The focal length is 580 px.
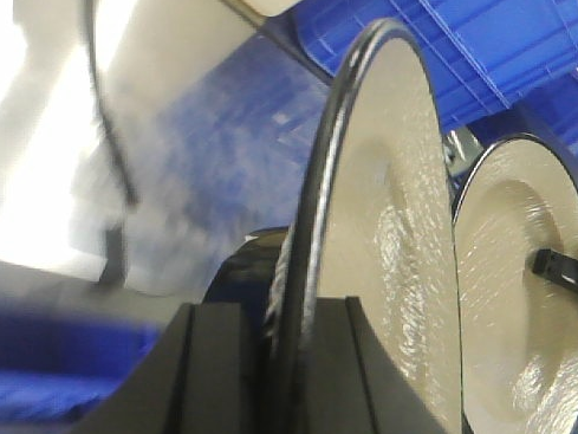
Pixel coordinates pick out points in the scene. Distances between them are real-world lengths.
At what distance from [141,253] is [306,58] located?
480 millimetres

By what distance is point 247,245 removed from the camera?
0.193 meters

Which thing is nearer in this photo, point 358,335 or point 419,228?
point 358,335

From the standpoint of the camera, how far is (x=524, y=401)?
0.419 meters

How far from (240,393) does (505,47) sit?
2.912 ft

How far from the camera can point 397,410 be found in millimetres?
83

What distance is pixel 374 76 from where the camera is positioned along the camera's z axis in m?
0.163

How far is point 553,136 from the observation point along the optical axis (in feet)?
3.645

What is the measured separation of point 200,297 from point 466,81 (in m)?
0.654

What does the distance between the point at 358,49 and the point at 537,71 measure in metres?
0.920

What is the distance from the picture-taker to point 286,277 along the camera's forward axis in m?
0.097

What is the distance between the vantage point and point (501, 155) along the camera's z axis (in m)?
0.409

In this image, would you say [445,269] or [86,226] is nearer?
[445,269]

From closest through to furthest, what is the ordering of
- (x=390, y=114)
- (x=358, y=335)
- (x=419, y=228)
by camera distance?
(x=358, y=335)
(x=390, y=114)
(x=419, y=228)

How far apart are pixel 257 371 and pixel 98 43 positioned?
1.444ft

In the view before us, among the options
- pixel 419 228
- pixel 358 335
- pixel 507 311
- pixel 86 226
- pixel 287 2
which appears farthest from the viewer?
pixel 287 2

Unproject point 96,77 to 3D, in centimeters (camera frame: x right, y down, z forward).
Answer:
(-15.2, -11.0, 45.0)

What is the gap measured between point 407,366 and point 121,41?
40.4 centimetres

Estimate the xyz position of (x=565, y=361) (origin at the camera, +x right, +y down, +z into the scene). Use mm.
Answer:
(206, 107, 448)

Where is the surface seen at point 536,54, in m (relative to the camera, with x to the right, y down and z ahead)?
(0.377, -0.248, 0.897)

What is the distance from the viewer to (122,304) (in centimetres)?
37.7

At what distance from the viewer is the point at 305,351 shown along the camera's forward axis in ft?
0.302

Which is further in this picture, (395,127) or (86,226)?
(86,226)
